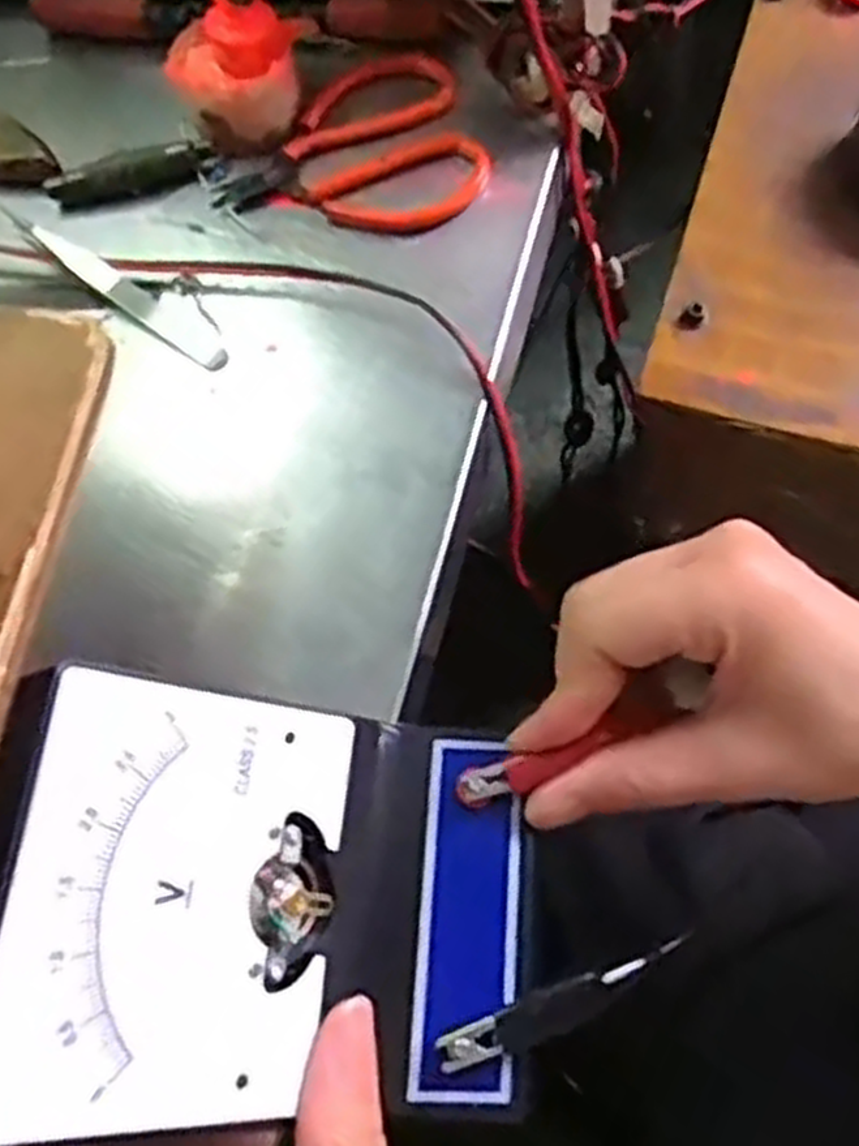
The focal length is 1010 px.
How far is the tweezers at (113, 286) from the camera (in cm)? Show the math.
Edges: (4, 210), (227, 359)
Actual size across the line of sight: about 10.1 cm
Size in the image = sqrt((227 - 4)^2 + (359 - 210)^2) = 268 px
Distance = focal length * actual size / size in the image = 1010 * 10.1 / 268 = 38.1 cm
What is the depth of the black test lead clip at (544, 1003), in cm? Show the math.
Edges: (435, 1051), (686, 939)
Actual size across the line of sight: about 7.0 cm
Size in the image = sqrt((686 - 435)^2 + (1051 - 939)^2) = 275 px
Distance = focal length * actual size / size in the image = 1010 * 7.0 / 275 = 25.7 cm
